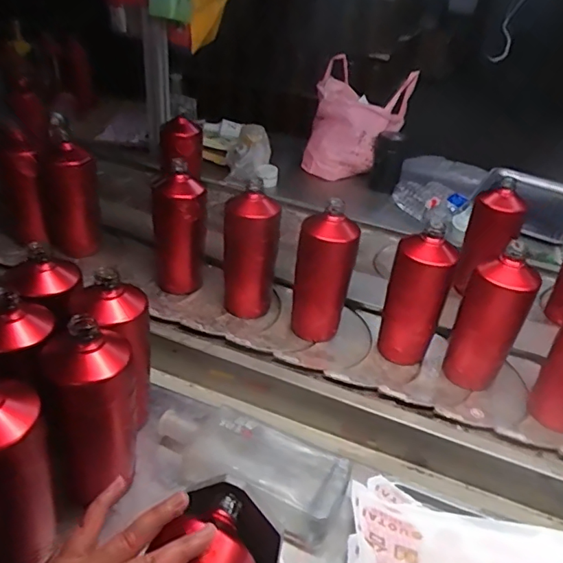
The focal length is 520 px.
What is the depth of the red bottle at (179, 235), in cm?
82.6
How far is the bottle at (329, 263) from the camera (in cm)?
75.5
